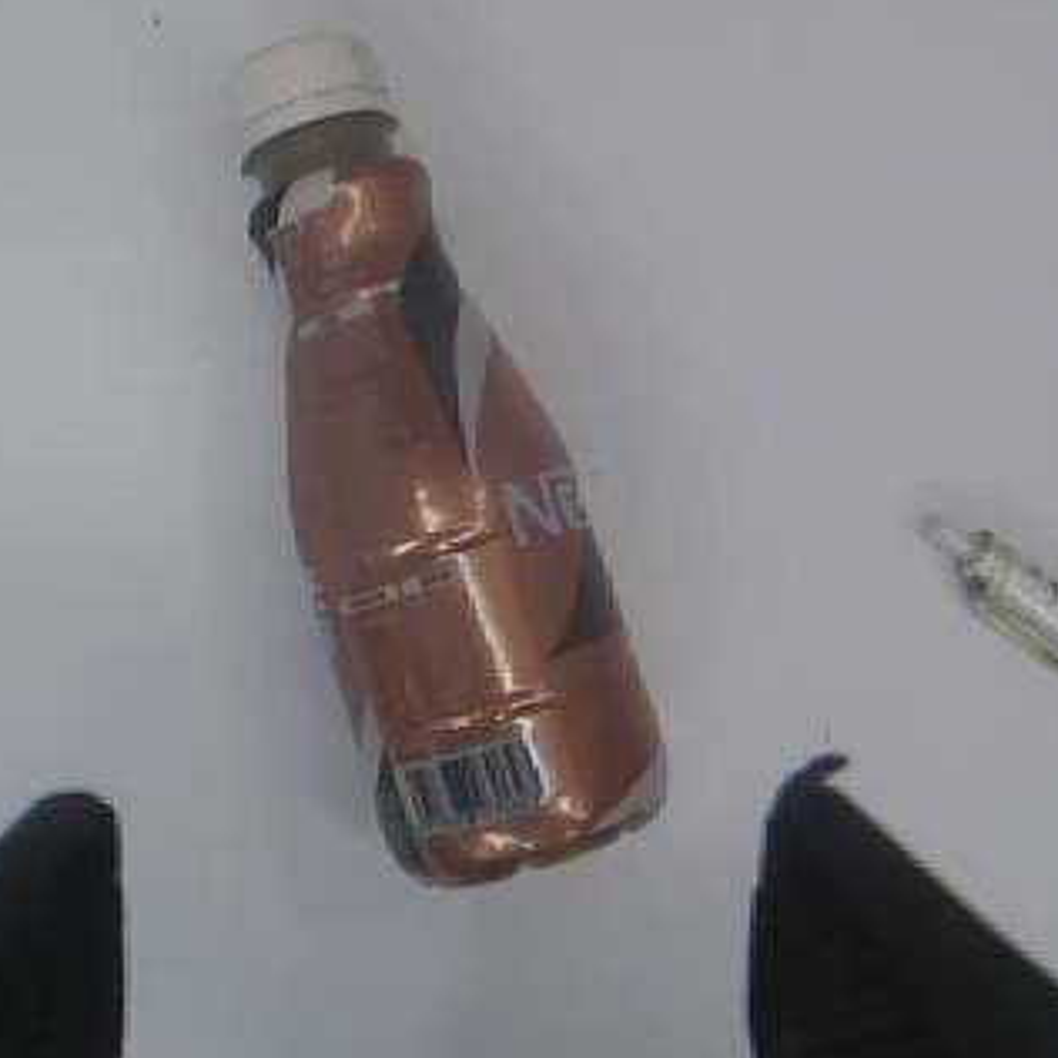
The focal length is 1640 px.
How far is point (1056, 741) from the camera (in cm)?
36.0
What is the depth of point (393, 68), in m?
0.358
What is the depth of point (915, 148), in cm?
36.5
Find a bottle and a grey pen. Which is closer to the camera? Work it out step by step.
Bottle: pixel (497, 704), depth ≈ 29.7 cm
Grey pen: pixel (1019, 597), depth ≈ 35.2 cm
Compare the depths: 29.7 < 35.2
Closer to the camera: bottle
